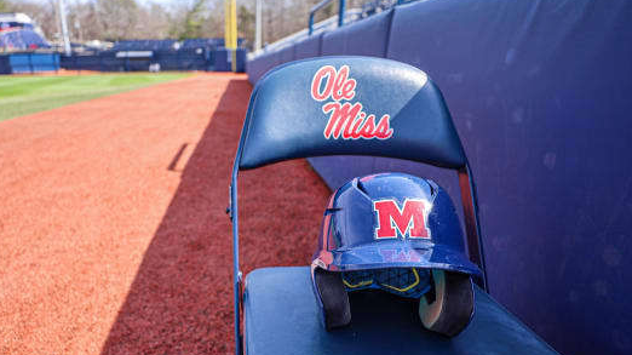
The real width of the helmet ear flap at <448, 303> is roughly 9.1 cm.
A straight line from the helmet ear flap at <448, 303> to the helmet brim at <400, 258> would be 10.8 cm long.
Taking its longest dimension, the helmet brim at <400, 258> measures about 21.9 cm.
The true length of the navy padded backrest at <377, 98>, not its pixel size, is 36.8 cm.
